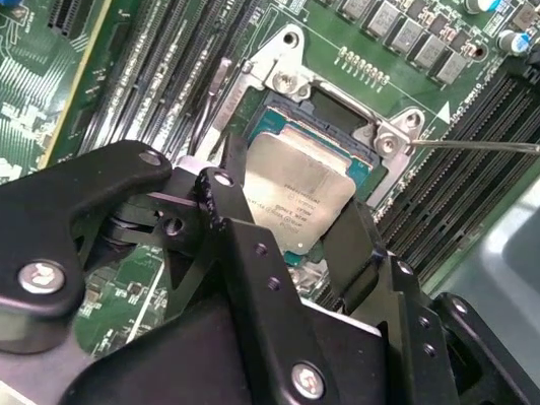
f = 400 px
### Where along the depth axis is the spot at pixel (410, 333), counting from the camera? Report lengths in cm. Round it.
~9 centimetres.

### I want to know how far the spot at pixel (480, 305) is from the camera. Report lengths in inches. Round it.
~7 inches.

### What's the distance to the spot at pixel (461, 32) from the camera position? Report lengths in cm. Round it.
~15 centimetres.

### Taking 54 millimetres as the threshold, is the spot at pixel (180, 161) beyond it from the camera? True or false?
True.

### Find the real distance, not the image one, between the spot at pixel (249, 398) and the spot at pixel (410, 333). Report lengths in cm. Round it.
~4 centimetres.

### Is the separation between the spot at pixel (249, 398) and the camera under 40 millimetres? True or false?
False.

